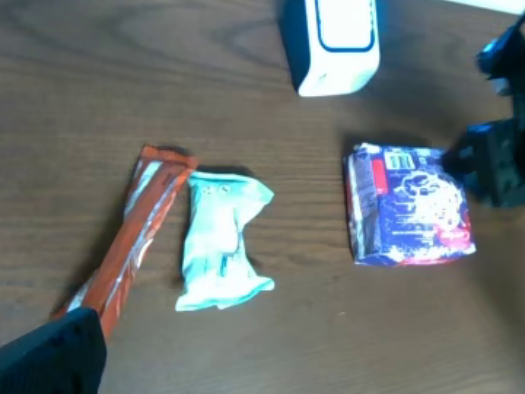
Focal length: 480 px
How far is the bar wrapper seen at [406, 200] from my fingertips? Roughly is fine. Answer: 15 inches.
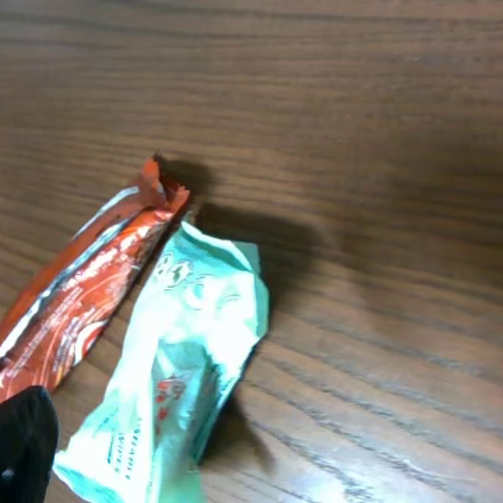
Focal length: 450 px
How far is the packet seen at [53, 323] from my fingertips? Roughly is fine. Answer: 6 inches.
